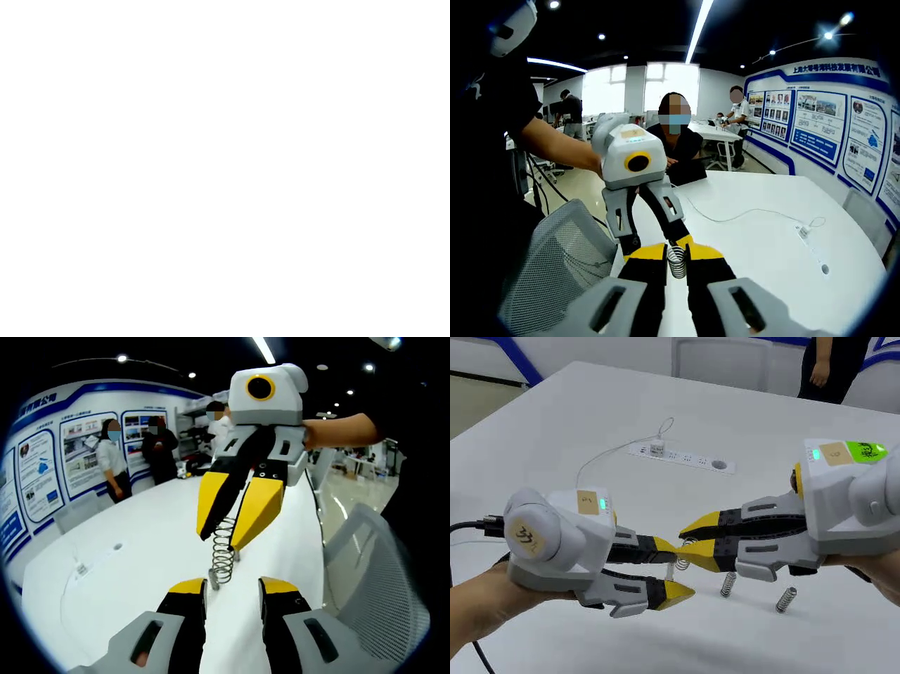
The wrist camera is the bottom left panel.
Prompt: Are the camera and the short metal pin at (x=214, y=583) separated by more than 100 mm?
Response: yes

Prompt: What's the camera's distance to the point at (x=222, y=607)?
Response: ~231 mm

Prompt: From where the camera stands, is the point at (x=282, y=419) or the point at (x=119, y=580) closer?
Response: the point at (x=282, y=419)

